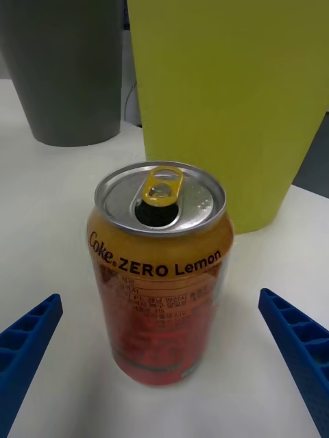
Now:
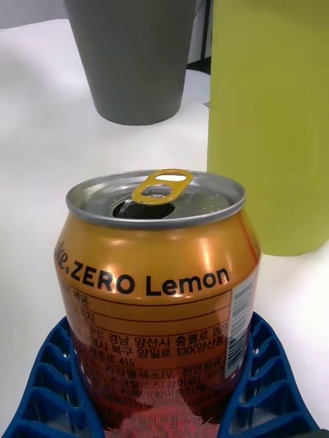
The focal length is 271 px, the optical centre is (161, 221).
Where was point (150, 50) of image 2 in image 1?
[83, 68]
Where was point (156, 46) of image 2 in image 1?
[89, 63]
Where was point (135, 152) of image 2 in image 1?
[76, 166]
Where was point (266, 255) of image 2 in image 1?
hidden
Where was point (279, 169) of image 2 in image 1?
[213, 117]
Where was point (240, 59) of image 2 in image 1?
[155, 5]
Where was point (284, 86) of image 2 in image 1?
[198, 17]
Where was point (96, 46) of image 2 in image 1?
[29, 64]
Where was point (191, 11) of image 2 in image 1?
[119, 37]
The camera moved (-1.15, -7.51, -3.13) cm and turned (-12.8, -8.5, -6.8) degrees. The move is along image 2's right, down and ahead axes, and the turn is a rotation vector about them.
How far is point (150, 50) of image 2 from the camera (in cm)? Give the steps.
Match in image 1: (83, 68)
Lens distortion: small
Corrected for the turn = (83, 68) rotated by (12.8, 8.5, 6.8) degrees = (140, -26)
Disparity in y = -26 - 50 = -76 px
Pixels from centre = -26 - 221 = -247 px
Depth = (focal length × move down - pixels from centre × move ahead) / disparity = (271 × (-7.51) - (-247) × (-3.13)) / (-76) = (-2035.21 - 773.11) / (-76) = -2808.32 / (-76) = 37.0 cm
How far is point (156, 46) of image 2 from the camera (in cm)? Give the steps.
Match in image 1: (89, 63)
Lens distortion: too large to triangulate
Depth ≈ 36.1 cm
